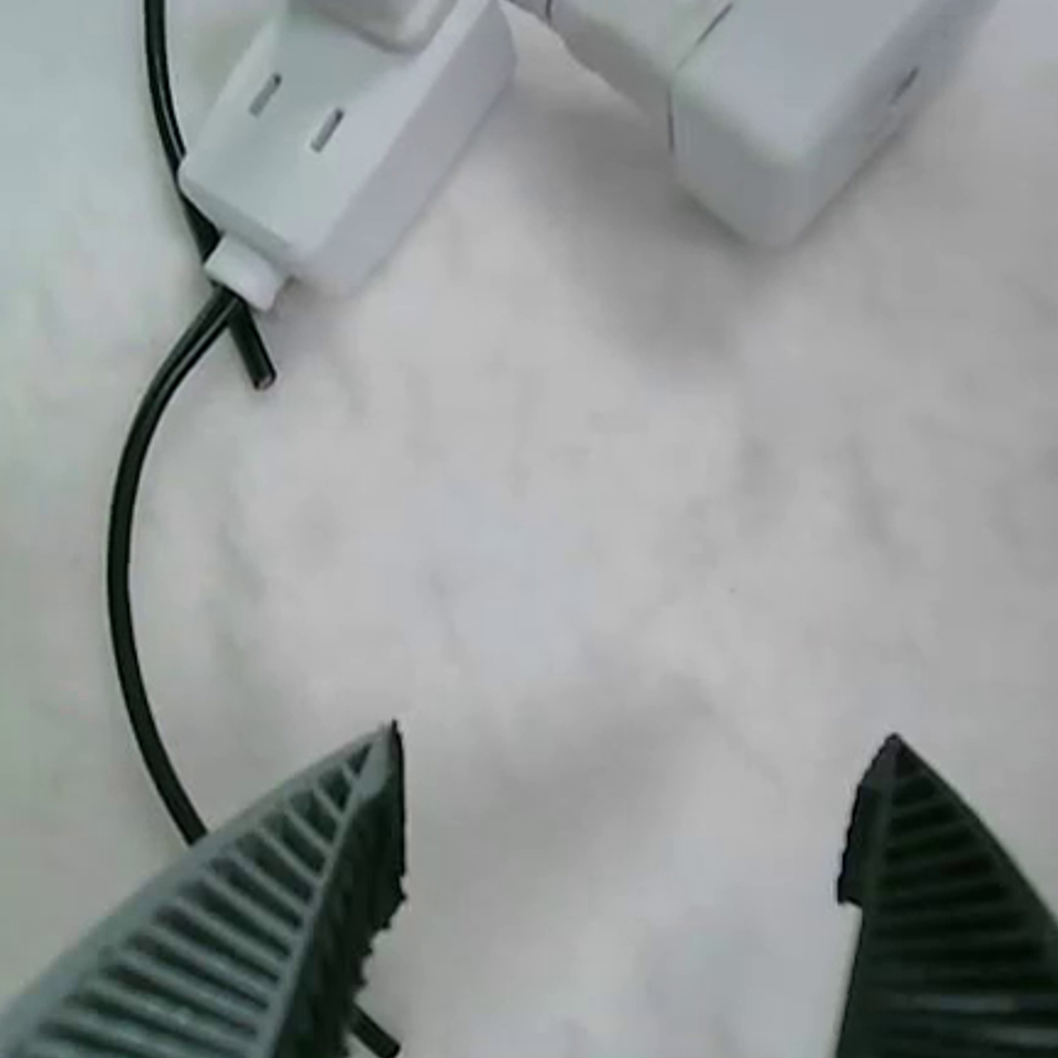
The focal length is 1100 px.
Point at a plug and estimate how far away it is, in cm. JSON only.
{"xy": [348, 111], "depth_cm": 15.2}
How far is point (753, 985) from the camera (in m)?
0.148
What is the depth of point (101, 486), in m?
0.177
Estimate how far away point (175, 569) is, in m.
0.173
